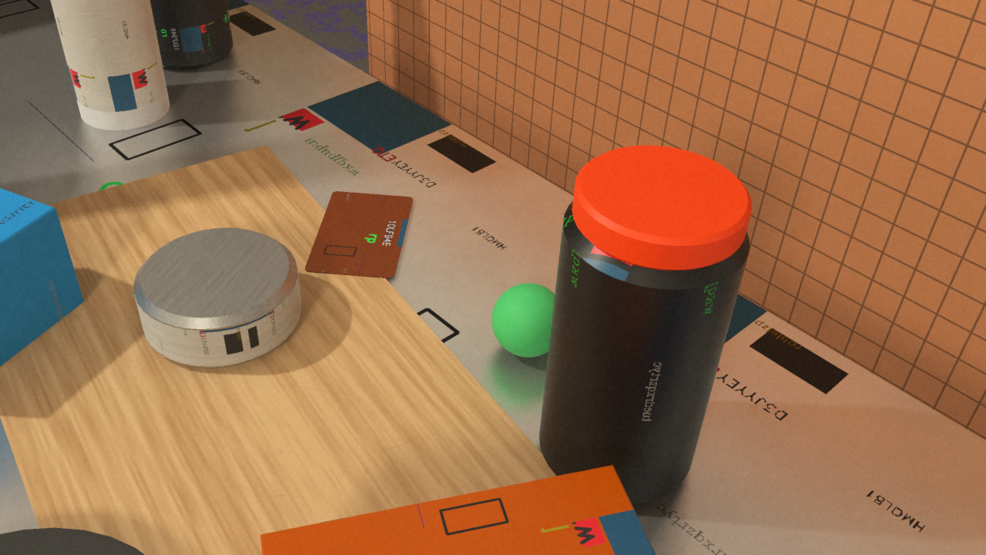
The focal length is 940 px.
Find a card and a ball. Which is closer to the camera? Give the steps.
Card: pixel (360, 235), depth ≈ 58.7 cm
Ball: pixel (524, 319), depth ≈ 48.5 cm
Comparison: 48.5 < 58.7
Closer: ball
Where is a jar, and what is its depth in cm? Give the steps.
Location: (642, 314)
Edge pixels: (555, 298), (723, 344)
Size in the image = √((723 − 555)² + (344 − 298)²) = 174 px
Physical size ≈ 7.1 cm
Distance from the camera = focal length × physical size / size in the image = 940 × 7.1 / 174 = 38.4 cm
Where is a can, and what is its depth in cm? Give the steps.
Location: (218, 297)
Edge pixels: (140, 317), (298, 277)
Size in the image = √((298 − 140)² + (317 − 277)²) = 163 px
Physical size ≈ 8.2 cm
Distance from the camera = focal length × physical size / size in the image = 940 × 8.2 / 163 = 47.3 cm
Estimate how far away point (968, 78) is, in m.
0.654
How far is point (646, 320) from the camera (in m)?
0.358
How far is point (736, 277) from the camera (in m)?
0.362
